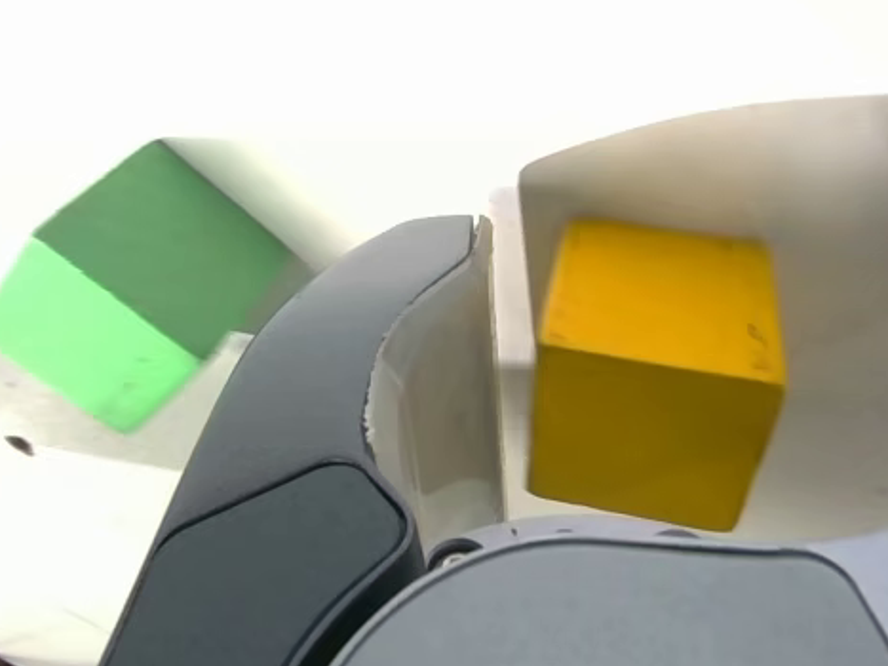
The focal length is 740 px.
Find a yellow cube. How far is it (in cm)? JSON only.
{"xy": [660, 368], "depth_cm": 11.3}
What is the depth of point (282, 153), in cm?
15.6
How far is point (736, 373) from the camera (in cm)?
11.2
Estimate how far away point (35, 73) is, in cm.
15.9
